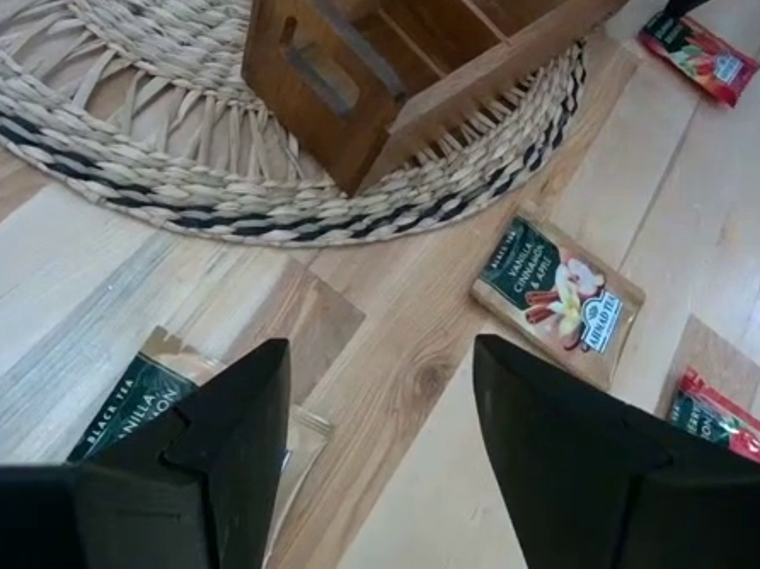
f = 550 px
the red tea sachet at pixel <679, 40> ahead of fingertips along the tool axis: 0.291 meters.
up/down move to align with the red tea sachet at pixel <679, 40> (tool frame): Up 0.073 meters.
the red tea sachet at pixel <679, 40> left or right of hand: Right.
